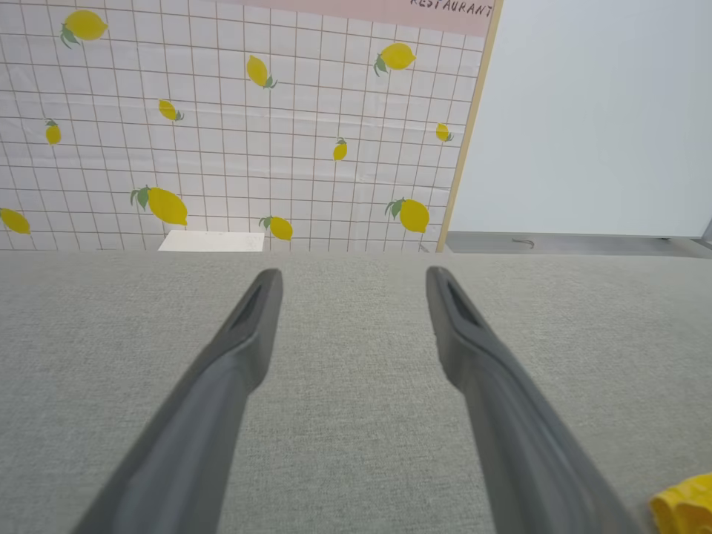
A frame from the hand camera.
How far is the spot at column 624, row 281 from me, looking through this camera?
40.1 cm
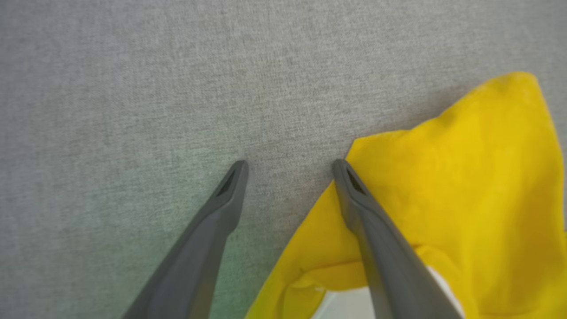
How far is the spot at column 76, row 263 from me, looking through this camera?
9.6 cm
